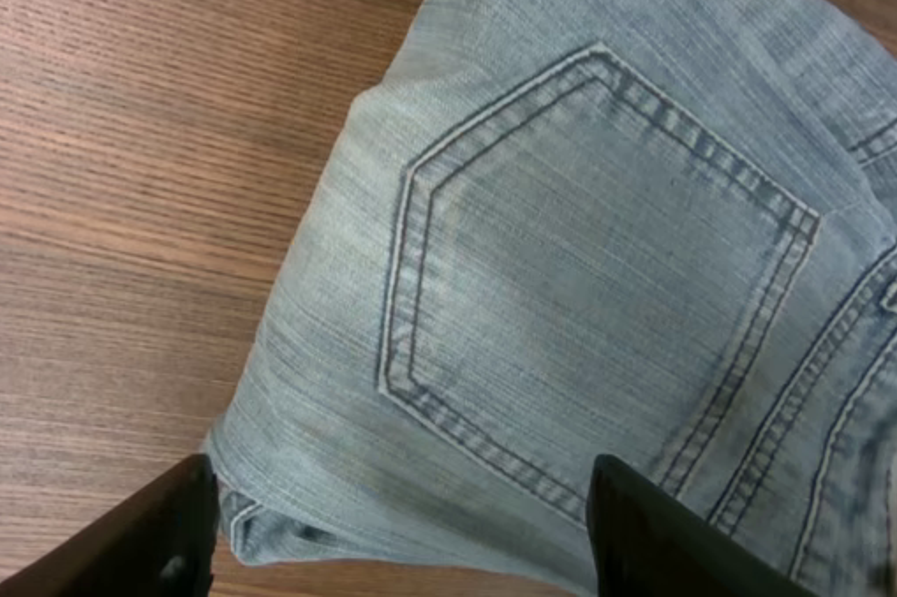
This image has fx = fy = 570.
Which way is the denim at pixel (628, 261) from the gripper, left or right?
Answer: right
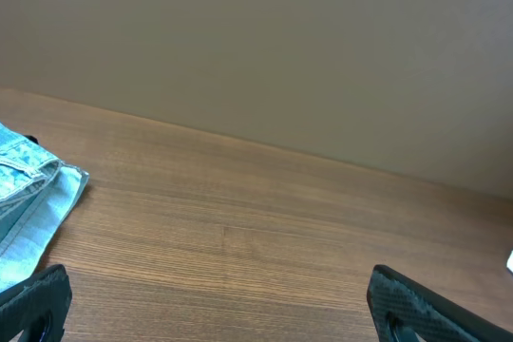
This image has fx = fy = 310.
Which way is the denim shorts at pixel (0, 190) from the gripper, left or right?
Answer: left
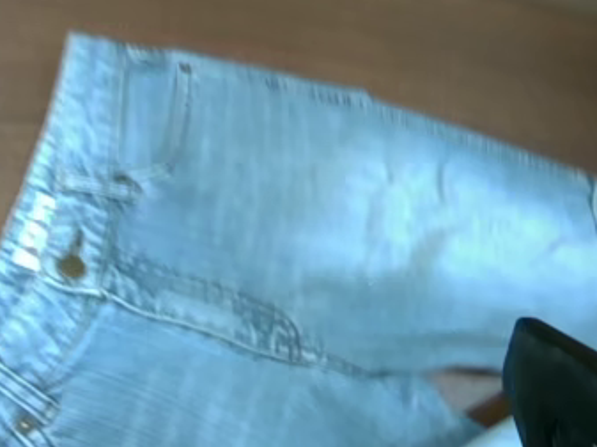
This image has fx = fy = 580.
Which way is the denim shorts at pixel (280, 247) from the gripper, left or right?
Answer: right
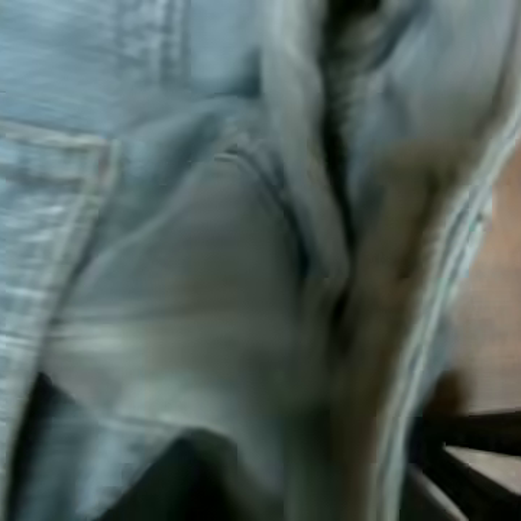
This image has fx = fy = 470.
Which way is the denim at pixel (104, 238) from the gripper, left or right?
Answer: left
